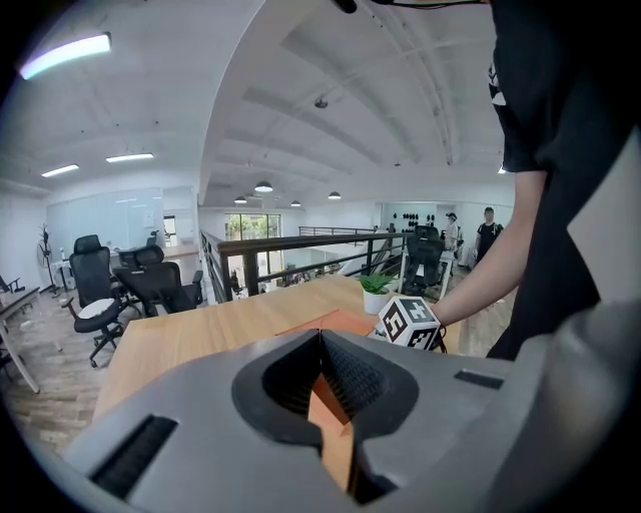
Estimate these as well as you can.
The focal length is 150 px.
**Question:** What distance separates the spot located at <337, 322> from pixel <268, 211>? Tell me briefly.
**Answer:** 21.7 feet or so.

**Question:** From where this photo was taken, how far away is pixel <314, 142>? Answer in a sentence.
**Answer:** It's about 12.5 feet away.

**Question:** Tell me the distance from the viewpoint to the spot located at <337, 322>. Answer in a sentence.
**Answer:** I'd estimate 1.4 feet.

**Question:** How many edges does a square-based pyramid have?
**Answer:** Eight edges

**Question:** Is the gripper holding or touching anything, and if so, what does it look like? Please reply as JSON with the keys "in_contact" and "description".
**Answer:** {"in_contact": true, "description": "a flat, thin orange-brown item between the jaws"}

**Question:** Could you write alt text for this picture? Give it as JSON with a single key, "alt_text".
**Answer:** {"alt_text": "Wide-angle view from a gripper over a wooden table in a bright office, with a person in dark clothes reaching in from the right, black office chairs and a dark railing behind."}

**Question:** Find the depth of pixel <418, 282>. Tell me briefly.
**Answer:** Roughly 6.3 feet.

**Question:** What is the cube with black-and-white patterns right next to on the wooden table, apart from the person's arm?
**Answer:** A small potted green plant

